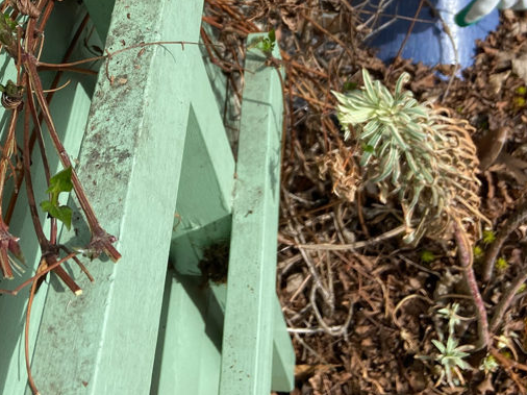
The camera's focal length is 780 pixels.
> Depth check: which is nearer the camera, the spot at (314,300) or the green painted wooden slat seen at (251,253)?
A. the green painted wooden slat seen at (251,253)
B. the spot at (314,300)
A
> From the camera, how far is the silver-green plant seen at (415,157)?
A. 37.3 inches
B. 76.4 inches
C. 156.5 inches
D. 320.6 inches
A
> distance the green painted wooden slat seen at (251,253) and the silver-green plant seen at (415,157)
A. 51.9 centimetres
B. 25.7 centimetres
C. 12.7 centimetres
B
